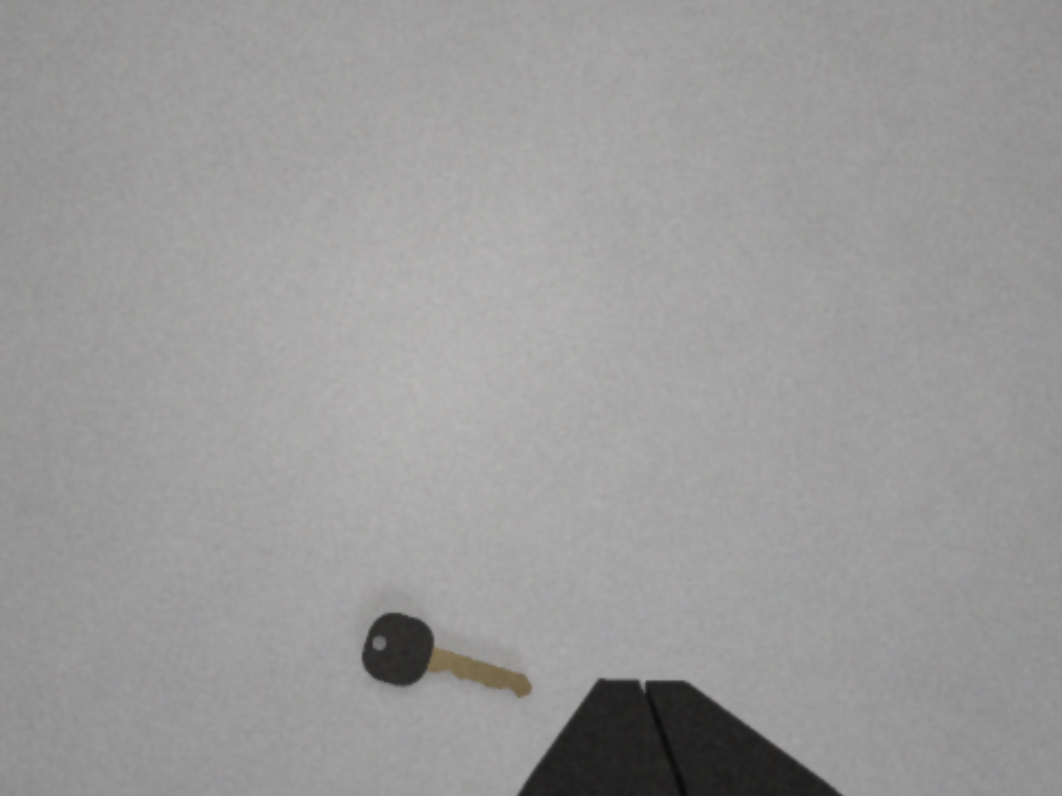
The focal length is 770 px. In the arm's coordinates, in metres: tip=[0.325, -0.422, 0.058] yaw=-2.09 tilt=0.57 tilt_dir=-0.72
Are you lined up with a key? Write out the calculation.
Key: pixel (421, 657)
Where the gripper would land: (520, 655)
Error right in the picture ≈ -0.029 m
Error up in the picture ≈ -0.002 m
Picture right, in the arm's axes = (cos(yaw), sin(yaw)) = (cos(-2.09), sin(-2.09)) = (-0.496, -0.868)
Picture up, in the arm's axes = (-sin(yaw), cos(yaw)) = (0.868, -0.496)
Move = error right × picture right + error up × picture up = -0.029 × (-0.496, -0.868) + (-0.002) × (0.868, -0.496) = (0.013, 0.026) m
Goal = tip + move = (0.325, -0.422) + (0.013, 0.026) = (0.338, -0.396) m
Distance to move = √(0.013² + 0.026²) = 0.029 m
Lined up (within 0.02 m)? 0.029 ≥ 0.02, so no
